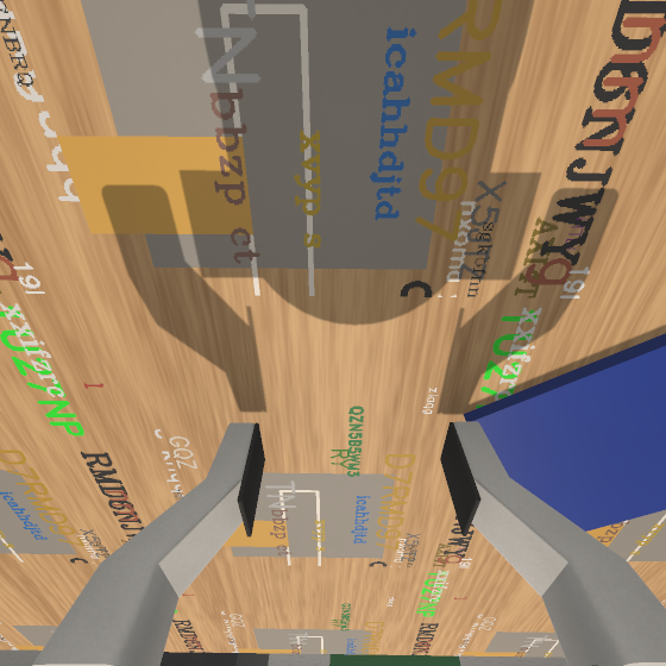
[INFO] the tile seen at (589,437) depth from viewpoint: 14 centimeters.
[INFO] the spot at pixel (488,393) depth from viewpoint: 13 centimeters.
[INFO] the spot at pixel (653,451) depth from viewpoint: 14 centimeters.
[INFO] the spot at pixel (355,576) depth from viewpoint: 21 centimeters.
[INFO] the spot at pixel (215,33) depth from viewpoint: 8 centimeters.
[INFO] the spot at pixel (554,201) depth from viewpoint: 10 centimeters.
